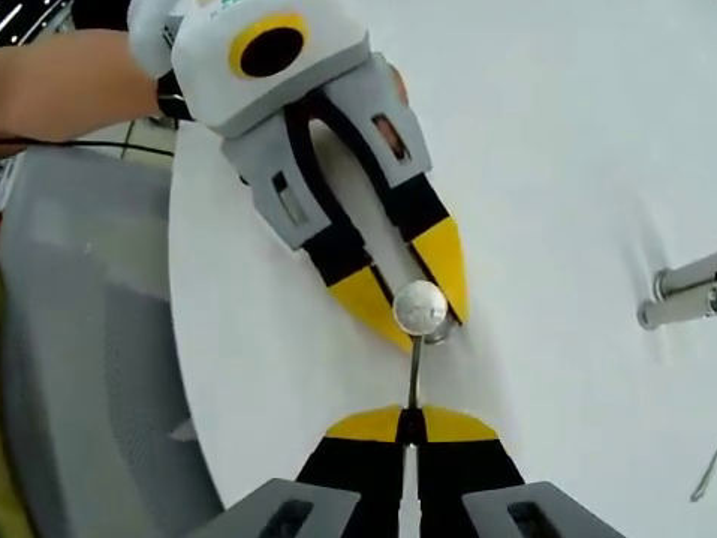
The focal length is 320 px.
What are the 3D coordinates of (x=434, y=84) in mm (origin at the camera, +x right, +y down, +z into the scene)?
(52, -137, 202)

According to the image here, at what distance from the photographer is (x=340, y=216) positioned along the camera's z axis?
0.14 m

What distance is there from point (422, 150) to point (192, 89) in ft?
0.30

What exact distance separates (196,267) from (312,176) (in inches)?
5.57

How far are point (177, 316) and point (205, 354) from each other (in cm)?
4.2

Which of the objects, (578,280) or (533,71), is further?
(533,71)

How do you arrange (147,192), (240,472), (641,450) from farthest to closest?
1. (147,192)
2. (240,472)
3. (641,450)

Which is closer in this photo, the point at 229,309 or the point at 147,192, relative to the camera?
the point at 229,309

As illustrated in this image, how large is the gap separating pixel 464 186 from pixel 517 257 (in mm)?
53

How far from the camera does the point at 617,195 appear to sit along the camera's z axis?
14.9cm

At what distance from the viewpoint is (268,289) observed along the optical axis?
19.7 centimetres

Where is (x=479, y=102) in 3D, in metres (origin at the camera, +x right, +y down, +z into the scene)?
(0.081, -0.118, 0.189)

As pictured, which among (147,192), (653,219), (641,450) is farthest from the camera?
(147,192)

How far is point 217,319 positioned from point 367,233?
0.12 meters

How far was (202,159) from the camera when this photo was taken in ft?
0.81

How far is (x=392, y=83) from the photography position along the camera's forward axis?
11.4 cm

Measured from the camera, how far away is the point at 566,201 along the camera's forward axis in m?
0.16

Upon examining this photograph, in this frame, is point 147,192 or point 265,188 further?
point 147,192

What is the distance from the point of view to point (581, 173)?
15.9cm

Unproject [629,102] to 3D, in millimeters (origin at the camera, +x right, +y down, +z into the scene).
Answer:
(210, -136, 157)

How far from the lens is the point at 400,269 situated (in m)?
0.18

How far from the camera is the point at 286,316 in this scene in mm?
190

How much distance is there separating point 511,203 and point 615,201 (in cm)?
7.5
